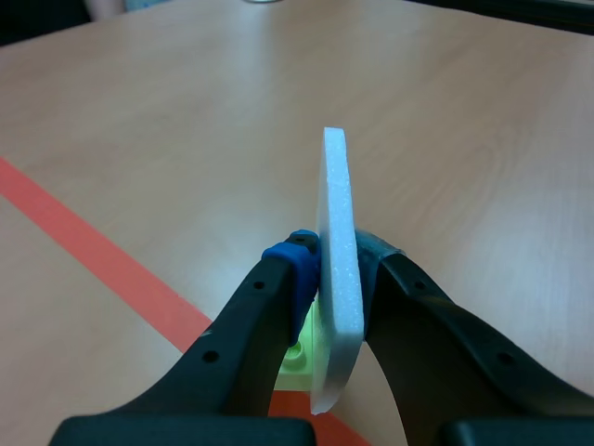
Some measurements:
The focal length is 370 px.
Operator: Would you say the spot at (297,246) lies more than 20 cm from where the camera is?
A. Yes
B. No
Robot: B
Operator: Would you say the spot at (471,386) lies more than 9 cm from where the camera is?
A. No
B. Yes
Robot: A
Operator: Would you say the spot at (507,237) lies more than 50 cm from where the camera is?
A. Yes
B. No
Robot: B
Operator: Would you say the spot at (386,136) lies more than 45 cm from where the camera is?
A. No
B. Yes
Robot: A
Operator: Would you say the spot at (445,289) lies more than 8 cm from where the camera is?
A. Yes
B. No
Robot: A
Operator: Would you say the spot at (426,369) lies more than 5.2 cm from where the camera is?
A. No
B. Yes
Robot: B
Operator: In the actual world, the spot at (426,369) is how far from the spot at (386,136)?
A. 10.5 cm
B. 15.6 cm
C. 34.7 cm
D. 23.2 cm
Robot: D
Operator: How far is the spot at (507,237) from the spot at (471,386)?
A. 6.1 cm
B. 10.2 cm
C. 17.2 cm
D. 3.6 cm
Robot: C
